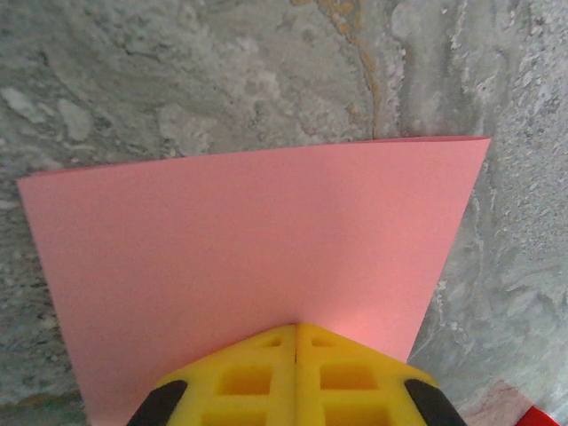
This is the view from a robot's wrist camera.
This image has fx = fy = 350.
far object point 398,134 vs point 547,297	point 547,297
camera depth of point 321,317 (cm)	9.3
point 530,161 vs point 391,44 nearer	point 391,44
farther from camera (point 362,290 vs point 251,219)	point 362,290
measured distance point 530,161 to point 362,290 (cm)	7.3
real distance point 251,219 to point 321,317 (cm)	3.9
